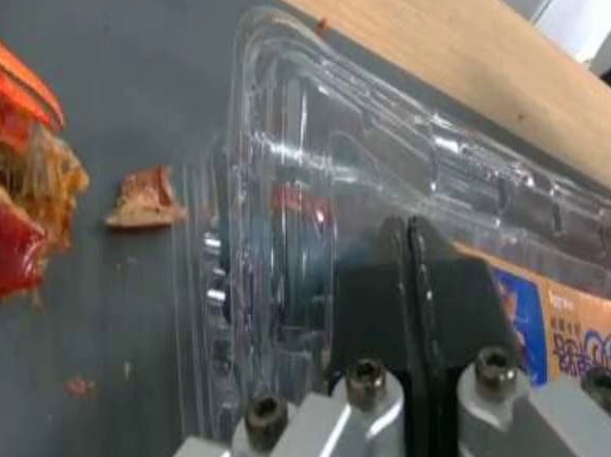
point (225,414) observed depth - 5.6 in
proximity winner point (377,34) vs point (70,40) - point (70,40)
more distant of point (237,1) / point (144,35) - point (237,1)
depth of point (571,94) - 21.7 in
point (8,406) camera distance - 4.5 in
